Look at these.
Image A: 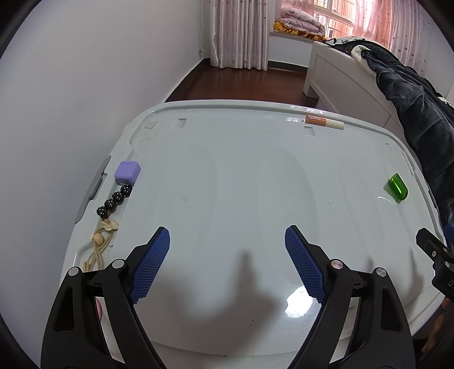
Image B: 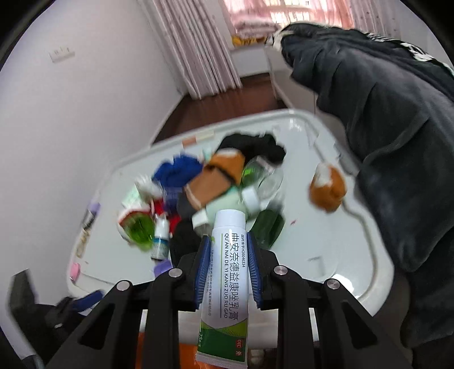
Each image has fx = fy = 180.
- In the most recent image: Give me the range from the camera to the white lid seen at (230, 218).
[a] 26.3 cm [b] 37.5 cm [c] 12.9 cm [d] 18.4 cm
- [c]
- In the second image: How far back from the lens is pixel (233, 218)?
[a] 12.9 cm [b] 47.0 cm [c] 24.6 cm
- [a]
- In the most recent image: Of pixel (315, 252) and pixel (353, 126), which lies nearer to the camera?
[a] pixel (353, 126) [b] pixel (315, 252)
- [b]
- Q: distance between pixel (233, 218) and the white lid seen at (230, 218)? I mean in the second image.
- 0.2 cm
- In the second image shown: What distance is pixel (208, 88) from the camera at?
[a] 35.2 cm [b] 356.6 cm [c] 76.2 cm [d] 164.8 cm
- [d]
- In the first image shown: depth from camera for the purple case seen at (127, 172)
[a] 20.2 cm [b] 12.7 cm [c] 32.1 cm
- [a]
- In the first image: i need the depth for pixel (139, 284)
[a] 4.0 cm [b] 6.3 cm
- [b]
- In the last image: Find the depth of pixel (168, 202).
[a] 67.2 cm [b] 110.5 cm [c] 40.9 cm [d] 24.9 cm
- [d]
